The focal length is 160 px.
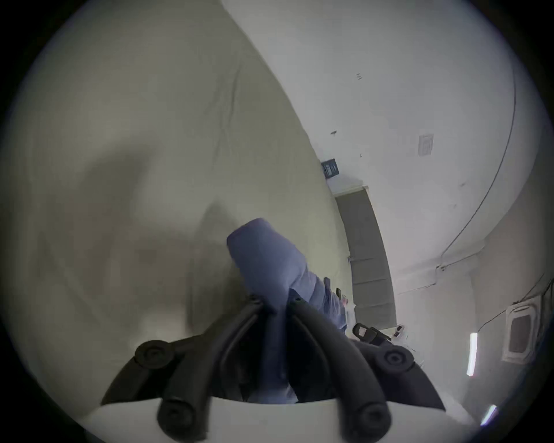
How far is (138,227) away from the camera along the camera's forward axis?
79 mm

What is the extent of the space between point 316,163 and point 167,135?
0.89 meters

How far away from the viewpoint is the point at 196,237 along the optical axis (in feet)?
0.39

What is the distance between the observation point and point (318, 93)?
29.93 inches

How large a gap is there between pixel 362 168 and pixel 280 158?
1.18 meters

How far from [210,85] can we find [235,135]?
0.09 metres

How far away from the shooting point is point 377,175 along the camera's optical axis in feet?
4.13

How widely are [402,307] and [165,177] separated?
563.0 centimetres

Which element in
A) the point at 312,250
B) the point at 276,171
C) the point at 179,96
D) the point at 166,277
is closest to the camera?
the point at 166,277

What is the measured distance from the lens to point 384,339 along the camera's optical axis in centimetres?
26.3

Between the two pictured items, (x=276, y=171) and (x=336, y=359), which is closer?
(x=336, y=359)

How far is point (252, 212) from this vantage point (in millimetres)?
200

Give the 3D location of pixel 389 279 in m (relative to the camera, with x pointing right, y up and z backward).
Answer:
(0.736, -0.372, -0.865)

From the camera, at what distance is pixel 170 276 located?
0.302ft

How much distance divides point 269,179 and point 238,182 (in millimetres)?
89

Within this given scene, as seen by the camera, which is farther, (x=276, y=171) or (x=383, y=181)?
(x=383, y=181)

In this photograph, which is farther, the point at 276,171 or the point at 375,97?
the point at 375,97

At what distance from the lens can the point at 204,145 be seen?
0.471 ft

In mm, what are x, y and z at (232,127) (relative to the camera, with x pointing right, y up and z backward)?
(-61, 128, -192)

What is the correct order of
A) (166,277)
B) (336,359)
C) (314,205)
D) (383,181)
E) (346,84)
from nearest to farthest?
(336,359) < (166,277) < (314,205) < (346,84) < (383,181)

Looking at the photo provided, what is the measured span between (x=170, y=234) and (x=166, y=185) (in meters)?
0.04

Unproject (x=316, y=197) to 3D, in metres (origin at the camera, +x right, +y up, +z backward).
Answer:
(0.144, 0.094, -0.596)

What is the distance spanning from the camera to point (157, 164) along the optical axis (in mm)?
96
